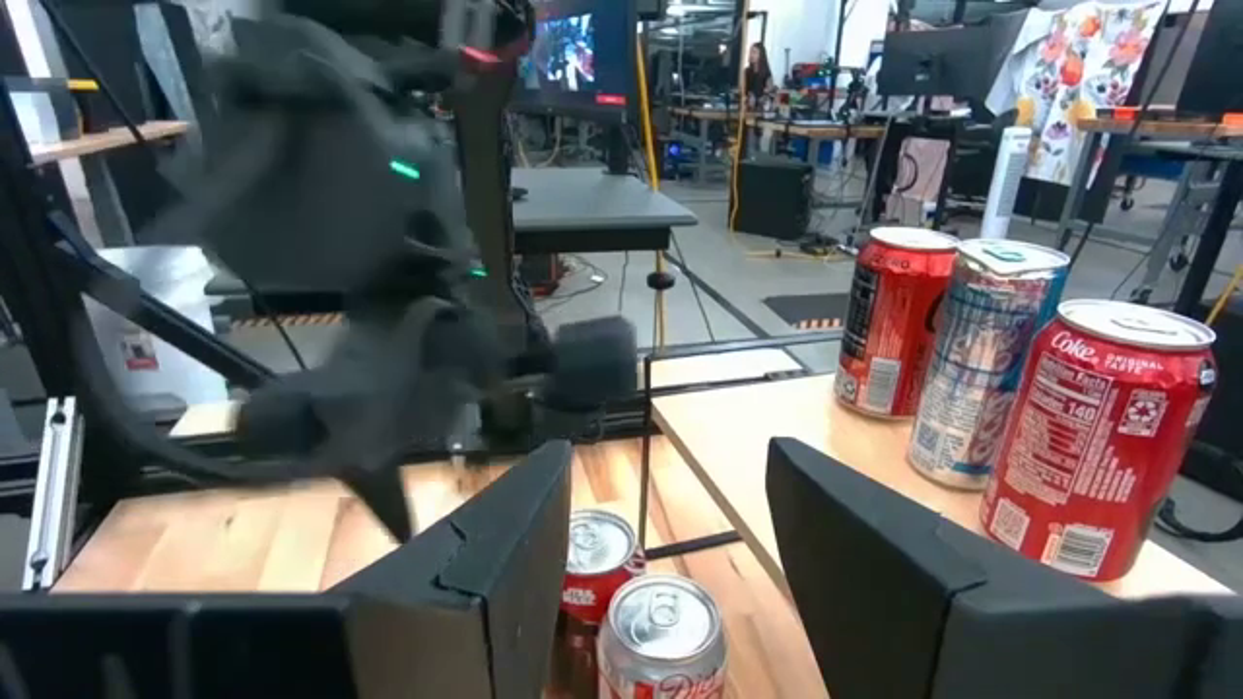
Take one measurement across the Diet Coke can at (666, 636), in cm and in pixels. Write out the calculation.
Physical span ≈ 5.8 cm
Endpoints: (601, 636), (723, 636)
Span in the image = 723 − 601 = 122 px
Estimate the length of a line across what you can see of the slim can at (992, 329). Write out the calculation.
Physical span ≈ 14.1 cm
Endpoints: (949, 484), (1018, 241)
Span in the image = √((1018 − 949)² + (484 − 241)²) = 253 px
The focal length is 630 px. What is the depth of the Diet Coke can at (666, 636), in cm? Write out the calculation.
Depth = focal length × physical span ÷ span in the image = 630 × 5.8 ÷ 122 = 30.0 cm
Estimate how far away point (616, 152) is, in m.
1.35
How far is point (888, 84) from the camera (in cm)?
361.5
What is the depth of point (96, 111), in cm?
242.6
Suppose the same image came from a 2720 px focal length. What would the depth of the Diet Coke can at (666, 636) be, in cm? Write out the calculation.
Depth = focal length × physical span ÷ span in the image = 2720 × 5.8 ÷ 122 = 129.3 cm
